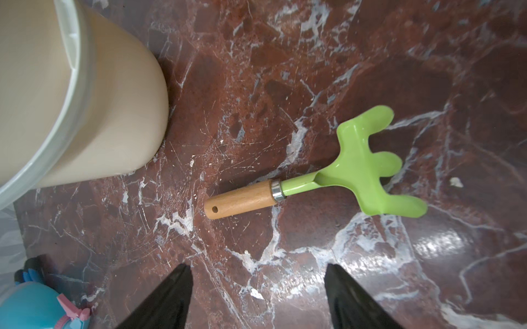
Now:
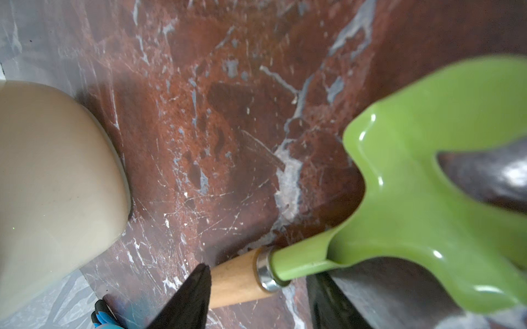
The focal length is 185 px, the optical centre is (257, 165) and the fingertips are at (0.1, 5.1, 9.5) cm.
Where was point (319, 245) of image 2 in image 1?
[310, 175]
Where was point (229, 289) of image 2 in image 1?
[247, 197]
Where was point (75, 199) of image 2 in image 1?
[143, 118]
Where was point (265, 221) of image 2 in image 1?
[275, 161]
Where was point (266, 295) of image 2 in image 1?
[272, 203]
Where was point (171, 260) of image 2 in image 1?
[179, 196]
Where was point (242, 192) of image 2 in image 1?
[266, 142]
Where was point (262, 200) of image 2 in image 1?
[278, 149]
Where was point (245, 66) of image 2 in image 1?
[292, 77]
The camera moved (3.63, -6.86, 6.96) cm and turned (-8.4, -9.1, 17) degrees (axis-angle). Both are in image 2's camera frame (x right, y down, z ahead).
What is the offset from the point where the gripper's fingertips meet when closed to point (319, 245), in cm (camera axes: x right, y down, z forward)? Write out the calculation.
Match in image 1: (310, 175)
Lens distortion: small
Without the rotation = (310, 175) rotated by (8.4, 9.1, -17) degrees = (340, 126)
Shift in y = 126 - 245 = -119 px
Pixels from centre = 126 - 165 = -39 px
Depth = (focal length · move down - pixels from centre · move ahead) / shift = (185 · (-6.86) - (-39) · 6.96) / (-119) = (-1269.1 - (-271.44)) / (-119) = -997.66 / (-119) = 8.4 cm
Right of the camera ≈ 2.8 cm
Down from the camera ≈ 3.4 cm
Offset = (right, down, depth) - fingertips = (2.8, 3.4, 8.4) - (0.1, 5.1, 9.5) = (2.7, -1.7, -1.1) cm
Would closing now pinch that exact spot? no
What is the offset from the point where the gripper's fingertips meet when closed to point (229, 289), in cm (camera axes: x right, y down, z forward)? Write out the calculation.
Match in image 1: (247, 197)
Lens distortion: small
Without the rotation = (247, 197) rotated by (8.4, 9.1, -17) degrees = (282, 167)
Shift in y = 167 - 289 = -122 px
Pixels from centre = 167 - 165 = 2 px
Depth = (focal length · move down - pixels from centre · move ahead) / shift = (185 · (-6.86) - 2 · 6.96) / (-122) = (-1269.1 - 13.92) / (-122) = -1283.02 / (-122) = 10.5 cm
Right of the camera ≈ -1.6 cm
Down from the camera ≈ 6.6 cm
Offset = (right, down, depth) - fingertips = (-1.6, 6.6, 10.5) - (0.1, 5.1, 9.5) = (-1.7, 1.5, 1.0) cm
Would closing now pinch that exact spot? no
